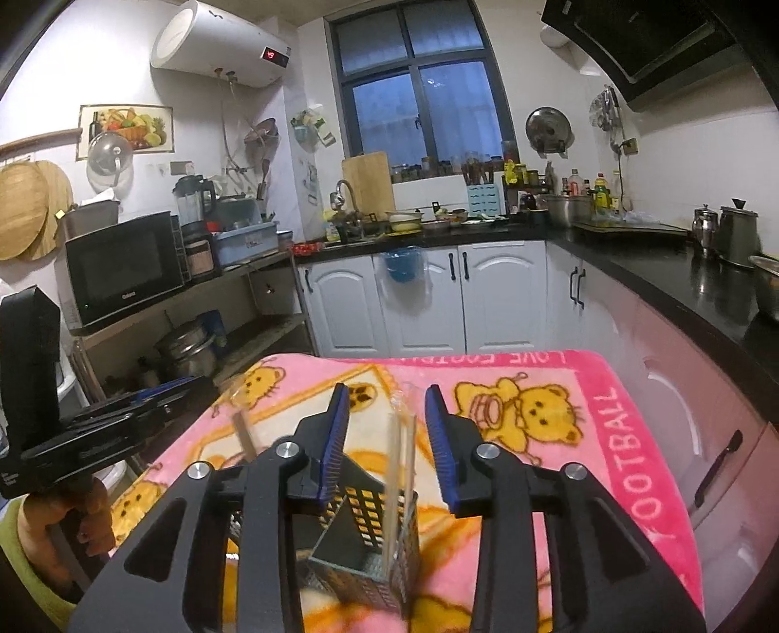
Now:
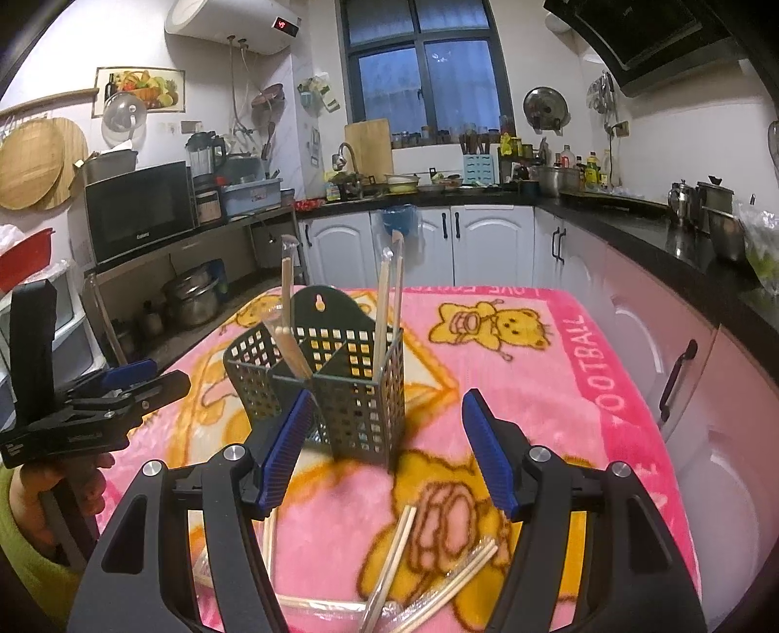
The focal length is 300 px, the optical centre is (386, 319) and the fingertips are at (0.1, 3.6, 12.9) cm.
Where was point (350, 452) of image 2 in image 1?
[359, 597]
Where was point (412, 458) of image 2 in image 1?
[428, 604]
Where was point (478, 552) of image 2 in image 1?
out of view
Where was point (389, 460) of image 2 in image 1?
[402, 610]
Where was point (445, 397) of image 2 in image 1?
[466, 526]
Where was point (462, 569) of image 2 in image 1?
out of view
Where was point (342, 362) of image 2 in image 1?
[347, 522]
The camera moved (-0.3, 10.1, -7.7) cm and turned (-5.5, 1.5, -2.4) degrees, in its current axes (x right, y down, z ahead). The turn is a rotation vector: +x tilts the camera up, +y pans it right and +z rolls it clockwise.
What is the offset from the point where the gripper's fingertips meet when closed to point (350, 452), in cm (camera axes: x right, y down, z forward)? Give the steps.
In image 1: (359, 597)
Lens distortion: too large to triangulate
Depth by eye ~ 27.8 cm
Right of the camera ~ -3.6 cm
Down from the camera ~ 13.3 cm
From the fingertips = (right, down, depth) - fingertips = (-3.6, 13.3, 27.8) - (0.1, 3.6, 12.9) = (-3.7, 9.7, 14.9) cm
Would the fingertips close on that exact spot? no
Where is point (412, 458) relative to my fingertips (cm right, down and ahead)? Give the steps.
In image 1: (428, 604)
Lens distortion: too large to triangulate
Depth by eye ~ 27.5 cm
Right of the camera ~ 2.6 cm
Down from the camera ~ 13.9 cm
From the fingertips = (right, down, depth) - fingertips = (2.6, 13.9, 27.5) - (0.1, 3.6, 12.9) = (2.5, 10.3, 14.6) cm
Would the fingertips close on that exact spot? no
